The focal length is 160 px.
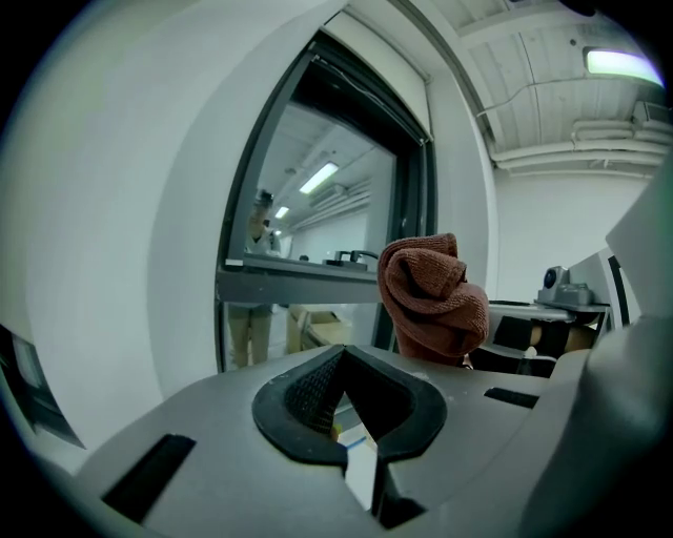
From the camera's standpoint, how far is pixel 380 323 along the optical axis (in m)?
0.833

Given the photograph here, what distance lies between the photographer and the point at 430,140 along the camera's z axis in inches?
25.52

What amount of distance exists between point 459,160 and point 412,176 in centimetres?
24.4

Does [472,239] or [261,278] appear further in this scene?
[472,239]

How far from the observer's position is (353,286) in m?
0.469

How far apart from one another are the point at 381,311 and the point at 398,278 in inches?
31.84

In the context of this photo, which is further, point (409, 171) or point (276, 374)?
point (409, 171)

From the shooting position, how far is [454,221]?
594 millimetres

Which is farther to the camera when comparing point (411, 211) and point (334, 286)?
point (411, 211)

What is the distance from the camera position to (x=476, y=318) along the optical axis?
0.063 m

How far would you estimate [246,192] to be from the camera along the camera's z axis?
10.72 inches

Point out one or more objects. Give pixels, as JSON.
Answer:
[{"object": "cloth", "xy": [431, 301]}]

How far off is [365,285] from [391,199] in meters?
0.589

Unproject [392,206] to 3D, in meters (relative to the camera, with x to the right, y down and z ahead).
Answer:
(0.293, -0.342, 0.817)

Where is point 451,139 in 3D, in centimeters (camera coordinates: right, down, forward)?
(57.6, -66.6, 57.8)

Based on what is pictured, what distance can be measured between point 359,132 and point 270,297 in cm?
90.8

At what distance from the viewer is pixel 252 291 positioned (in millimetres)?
309

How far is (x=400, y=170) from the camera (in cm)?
77.9
